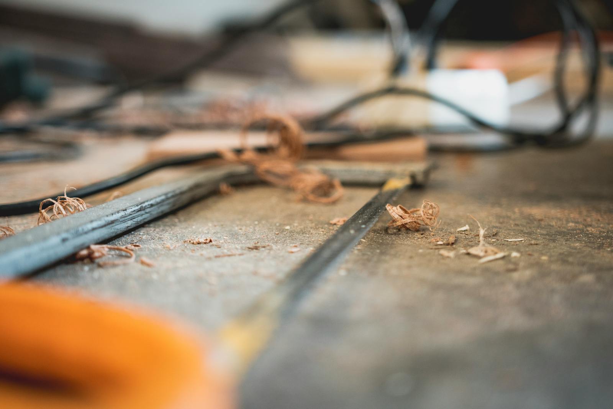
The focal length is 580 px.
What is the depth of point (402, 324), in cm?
25.0
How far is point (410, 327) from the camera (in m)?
0.248
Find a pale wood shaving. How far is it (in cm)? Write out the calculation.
Pixel: (413, 215)
Edges: (392, 217), (438, 214)
Apparent size = sqrt((438 - 392)^2 + (217 - 214)^2) = 46 px
True size ≈ 2.8 cm
Distance = focal length * true size / apparent size = 580 * 2.8 / 46 = 35.3 cm
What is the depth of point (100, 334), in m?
0.217
